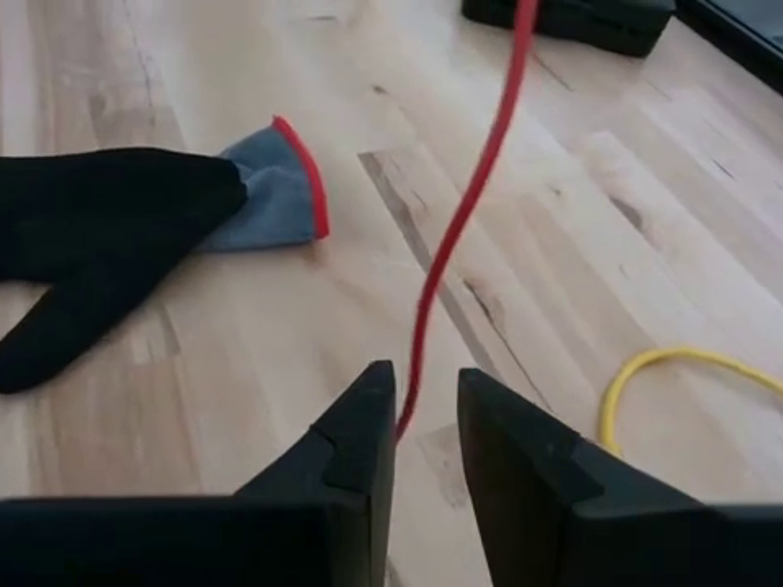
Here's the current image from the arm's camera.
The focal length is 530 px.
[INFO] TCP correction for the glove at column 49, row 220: left: 15.7 centimetres; up: 0.6 centimetres
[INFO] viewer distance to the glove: 23.1 centimetres
